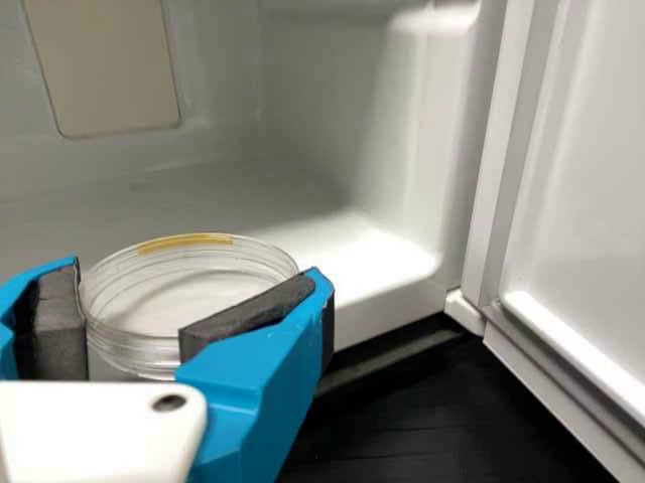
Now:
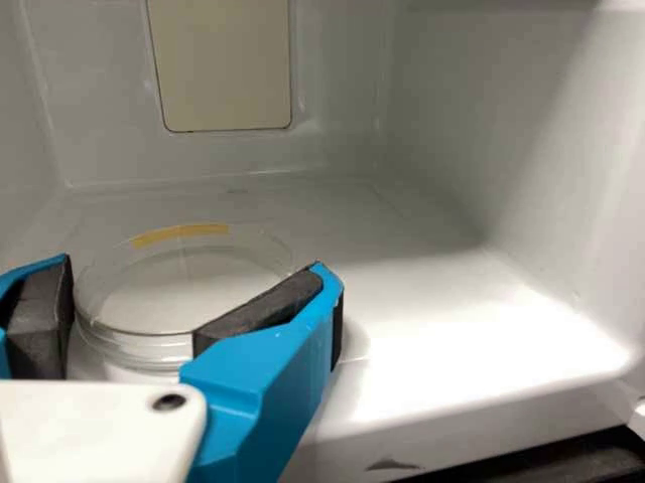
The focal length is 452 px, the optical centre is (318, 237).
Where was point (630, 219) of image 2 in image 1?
[423, 171]
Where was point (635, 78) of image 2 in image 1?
[414, 78]
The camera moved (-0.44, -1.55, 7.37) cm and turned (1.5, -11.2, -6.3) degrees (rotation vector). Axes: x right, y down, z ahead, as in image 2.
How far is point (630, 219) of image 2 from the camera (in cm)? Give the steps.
Same point in image 1: (423, 171)
Lens distortion: small
With the camera's turn undone = (423, 171) rotated by (-1.5, 11.2, 6.3) degrees = (528, 197)
Disparity in x = 528 - 630 = -102 px
Pixels from centre = 528 - 318 = 210 px
Depth = (focal length · move right - pixels from centre · move ahead) / disparity = (452 · (-0.44) - 210 · 7.37) / (-102) = (-198.88 - 1547.7) / (-102) = -1746.58 / (-102) = 17.1 cm
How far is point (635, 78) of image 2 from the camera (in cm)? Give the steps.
Same point in image 1: (414, 78)
Lens distortion: small
With the camera's turn undone = (414, 78) rotated by (-1.5, 11.2, 6.3) degrees = (528, 98)
Disparity in x = 528 - 635 = -107 px
Pixels from centre = 528 - 318 = 210 px
Depth = (focal length · move right - pixels from centre · move ahead) / disparity = (452 · (-0.44) - 210 · 7.37) / (-107) = (-198.88 - 1547.7) / (-107) = -1746.58 / (-107) = 16.3 cm
